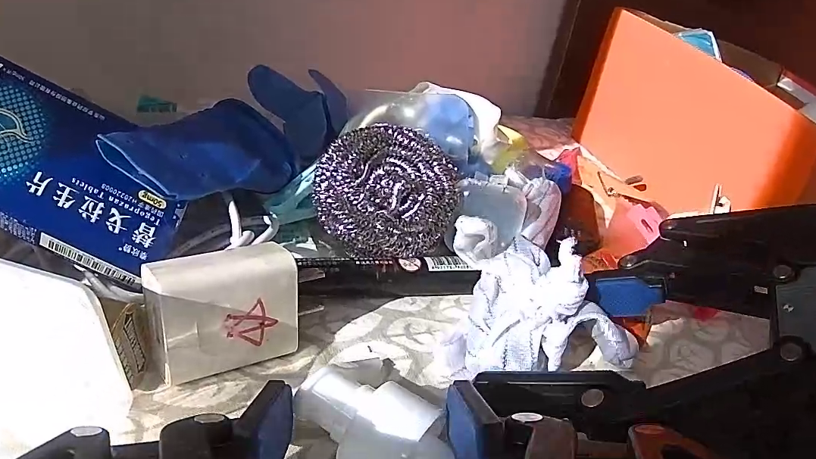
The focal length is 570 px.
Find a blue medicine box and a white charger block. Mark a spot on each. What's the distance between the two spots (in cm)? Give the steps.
Blue medicine box: pixel (4, 143), depth: about 15.3 cm
White charger block: pixel (223, 310), depth: about 15.8 cm
Gap across the image: about 9.4 cm
Depth gap = 15.8 - 15.3 = 0.5 cm
Distance = sqrt(gap across the image^2 + depth gap^2) = sqrt(9.4^2 + 0.5^2) = 9.4 cm
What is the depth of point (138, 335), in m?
0.156
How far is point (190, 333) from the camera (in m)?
0.154
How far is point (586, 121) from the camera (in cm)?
36.3
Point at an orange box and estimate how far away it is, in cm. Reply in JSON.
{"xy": [668, 116], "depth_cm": 29.3}
